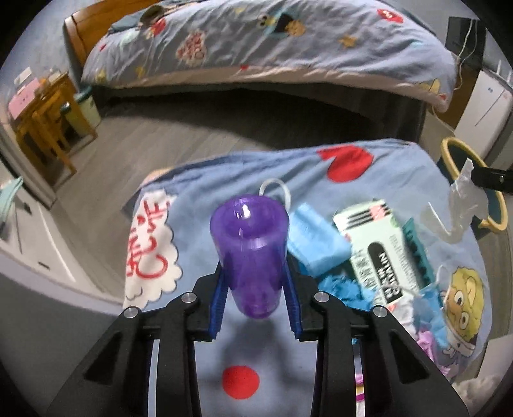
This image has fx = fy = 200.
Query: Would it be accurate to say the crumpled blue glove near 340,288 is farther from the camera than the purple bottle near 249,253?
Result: yes
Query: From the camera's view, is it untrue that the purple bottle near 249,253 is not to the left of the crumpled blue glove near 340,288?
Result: yes
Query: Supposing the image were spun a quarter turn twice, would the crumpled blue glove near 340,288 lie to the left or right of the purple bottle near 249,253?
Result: left
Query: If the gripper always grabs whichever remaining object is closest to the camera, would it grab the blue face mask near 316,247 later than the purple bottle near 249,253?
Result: yes
